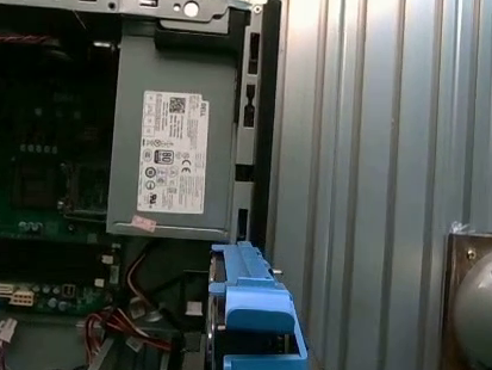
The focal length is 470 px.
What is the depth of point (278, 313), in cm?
12.0
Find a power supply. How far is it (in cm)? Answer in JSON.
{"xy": [176, 148], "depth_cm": 30.4}
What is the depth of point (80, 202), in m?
0.434
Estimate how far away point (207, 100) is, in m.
0.306
